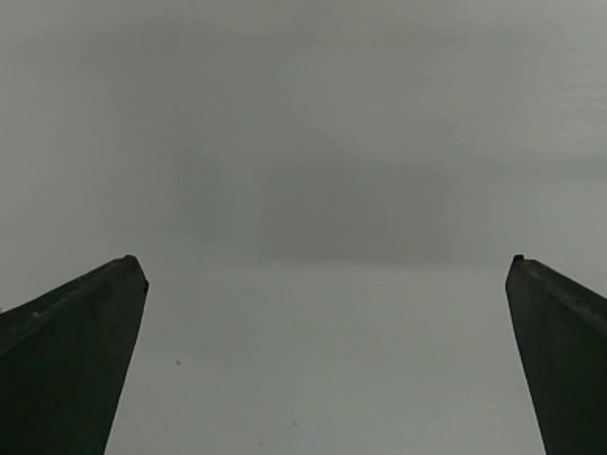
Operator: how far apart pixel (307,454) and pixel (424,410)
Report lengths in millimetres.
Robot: 76 millimeters
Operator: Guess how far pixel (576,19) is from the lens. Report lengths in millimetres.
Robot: 208 millimeters
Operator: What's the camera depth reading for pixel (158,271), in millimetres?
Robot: 317 millimeters
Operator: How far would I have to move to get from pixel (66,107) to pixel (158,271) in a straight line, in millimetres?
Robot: 91 millimeters
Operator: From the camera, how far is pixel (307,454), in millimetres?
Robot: 338 millimeters
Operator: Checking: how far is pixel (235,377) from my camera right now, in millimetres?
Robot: 331 millimeters
